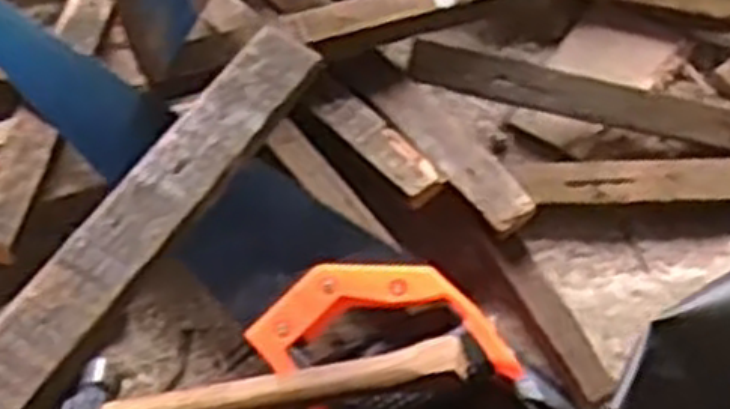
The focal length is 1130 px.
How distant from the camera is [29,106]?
0.727 meters

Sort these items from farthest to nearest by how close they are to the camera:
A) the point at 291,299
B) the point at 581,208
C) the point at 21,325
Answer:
the point at 581,208 → the point at 291,299 → the point at 21,325

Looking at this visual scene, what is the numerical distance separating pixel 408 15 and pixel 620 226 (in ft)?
0.668

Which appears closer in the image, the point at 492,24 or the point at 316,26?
the point at 316,26

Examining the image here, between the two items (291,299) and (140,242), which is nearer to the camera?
(140,242)

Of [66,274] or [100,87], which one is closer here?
[66,274]

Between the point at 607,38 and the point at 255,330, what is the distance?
0.346m

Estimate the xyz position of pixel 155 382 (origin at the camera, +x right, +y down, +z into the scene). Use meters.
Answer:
(-0.135, 0.115, 0.726)

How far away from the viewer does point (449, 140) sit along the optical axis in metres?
0.733

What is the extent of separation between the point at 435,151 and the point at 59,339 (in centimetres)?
35.3

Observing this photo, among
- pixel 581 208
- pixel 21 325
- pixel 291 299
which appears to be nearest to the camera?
pixel 21 325

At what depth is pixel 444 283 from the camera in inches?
26.94

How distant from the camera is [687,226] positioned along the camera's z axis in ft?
2.518

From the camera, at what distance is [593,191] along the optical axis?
75.8cm

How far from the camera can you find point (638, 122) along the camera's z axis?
78.5cm

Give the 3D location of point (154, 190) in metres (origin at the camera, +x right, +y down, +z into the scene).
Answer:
(-0.090, -0.006, 0.480)

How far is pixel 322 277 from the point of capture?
27.38 inches

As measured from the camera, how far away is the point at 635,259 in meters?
0.760

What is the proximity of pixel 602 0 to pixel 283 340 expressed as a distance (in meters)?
0.352

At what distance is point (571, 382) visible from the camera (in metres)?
0.688

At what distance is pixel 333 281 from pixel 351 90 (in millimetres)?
140

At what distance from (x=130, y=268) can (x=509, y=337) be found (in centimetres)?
32.3

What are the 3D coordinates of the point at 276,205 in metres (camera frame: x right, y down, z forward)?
(-0.057, 0.000, 0.721)
